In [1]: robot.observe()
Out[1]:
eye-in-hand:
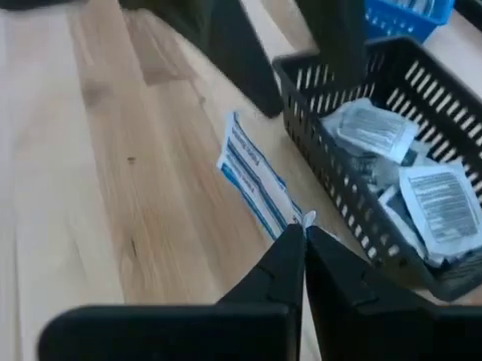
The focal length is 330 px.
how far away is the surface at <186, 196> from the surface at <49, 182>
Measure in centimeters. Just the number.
8
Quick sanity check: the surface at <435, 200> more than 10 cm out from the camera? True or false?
true
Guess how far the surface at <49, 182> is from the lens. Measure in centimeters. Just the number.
20
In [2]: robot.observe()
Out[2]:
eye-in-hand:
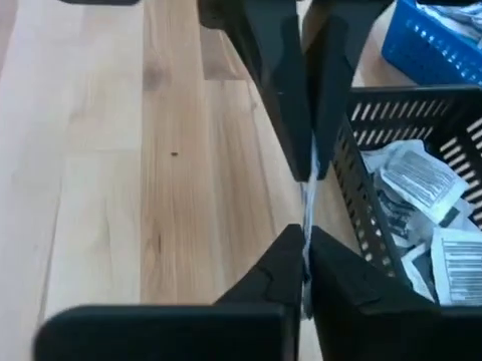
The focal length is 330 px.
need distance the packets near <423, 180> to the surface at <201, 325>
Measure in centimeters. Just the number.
20
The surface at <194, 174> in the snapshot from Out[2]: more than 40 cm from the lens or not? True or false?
false
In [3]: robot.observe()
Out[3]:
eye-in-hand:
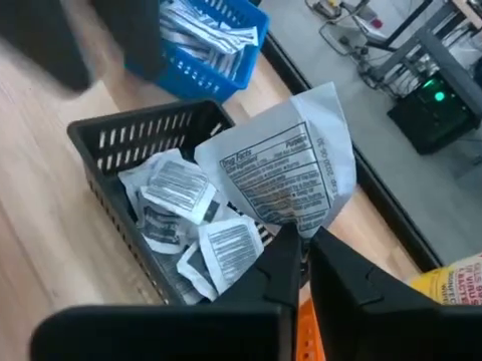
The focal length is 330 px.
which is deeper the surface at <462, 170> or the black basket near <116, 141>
surface at <462, 170>
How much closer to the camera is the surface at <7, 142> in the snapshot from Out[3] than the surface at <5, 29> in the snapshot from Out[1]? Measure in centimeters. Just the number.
5
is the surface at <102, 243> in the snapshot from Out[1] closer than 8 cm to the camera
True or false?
false
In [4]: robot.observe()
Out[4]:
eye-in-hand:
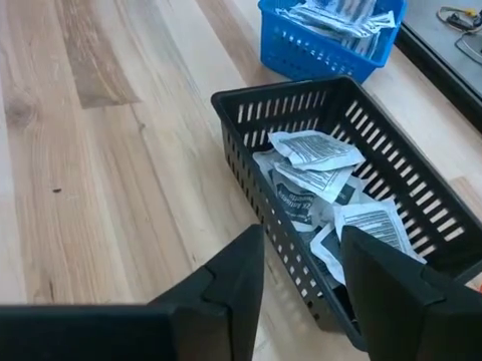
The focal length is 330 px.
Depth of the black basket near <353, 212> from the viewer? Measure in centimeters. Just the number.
20
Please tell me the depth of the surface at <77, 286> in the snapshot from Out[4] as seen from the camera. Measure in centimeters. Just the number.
17
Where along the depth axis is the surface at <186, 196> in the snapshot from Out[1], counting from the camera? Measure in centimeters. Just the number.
20
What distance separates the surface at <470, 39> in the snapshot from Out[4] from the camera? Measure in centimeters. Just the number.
261
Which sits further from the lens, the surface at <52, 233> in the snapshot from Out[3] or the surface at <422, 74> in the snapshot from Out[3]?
surface at <422, 74> in the snapshot from Out[3]
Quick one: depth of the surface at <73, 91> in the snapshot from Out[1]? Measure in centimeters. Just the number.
24
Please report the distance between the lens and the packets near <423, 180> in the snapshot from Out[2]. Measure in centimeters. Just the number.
19
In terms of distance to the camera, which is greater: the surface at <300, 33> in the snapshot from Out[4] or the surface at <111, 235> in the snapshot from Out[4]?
surface at <300, 33> in the snapshot from Out[4]
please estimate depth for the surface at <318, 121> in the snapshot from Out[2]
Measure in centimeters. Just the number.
10
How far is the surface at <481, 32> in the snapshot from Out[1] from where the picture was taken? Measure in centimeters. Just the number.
33
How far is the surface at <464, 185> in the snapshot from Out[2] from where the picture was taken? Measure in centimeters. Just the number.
19
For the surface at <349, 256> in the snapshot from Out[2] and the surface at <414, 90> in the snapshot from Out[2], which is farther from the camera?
surface at <414, 90> in the snapshot from Out[2]
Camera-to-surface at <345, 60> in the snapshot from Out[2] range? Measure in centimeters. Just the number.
10
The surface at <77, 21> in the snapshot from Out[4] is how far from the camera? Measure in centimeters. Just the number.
29
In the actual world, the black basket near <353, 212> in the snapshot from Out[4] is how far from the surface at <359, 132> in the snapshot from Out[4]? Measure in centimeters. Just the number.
6
